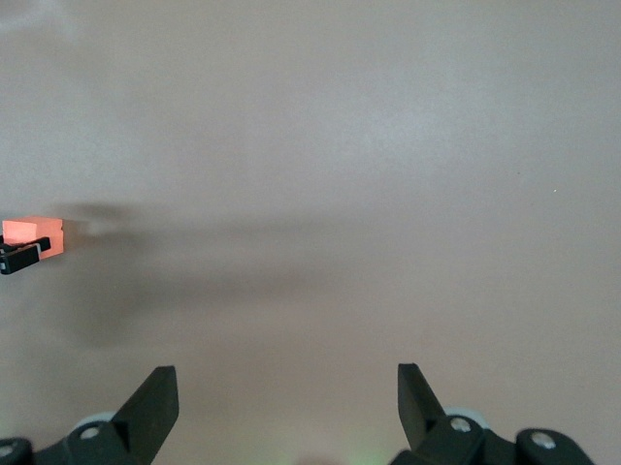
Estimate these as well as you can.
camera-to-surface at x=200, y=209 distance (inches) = 26
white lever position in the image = not in this picture
